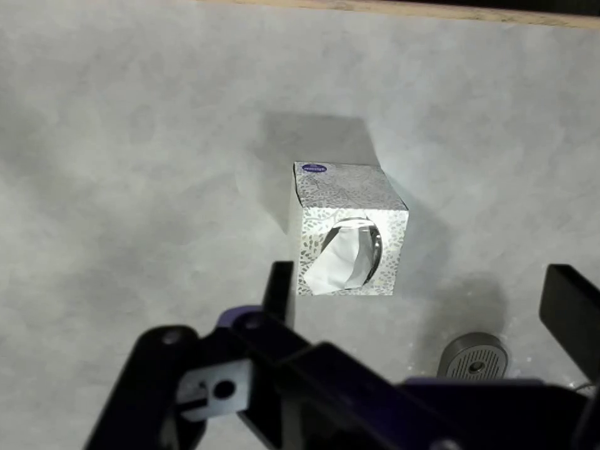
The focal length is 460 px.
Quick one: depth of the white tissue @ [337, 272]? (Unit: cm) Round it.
47 cm
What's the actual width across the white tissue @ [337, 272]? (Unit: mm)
80 mm
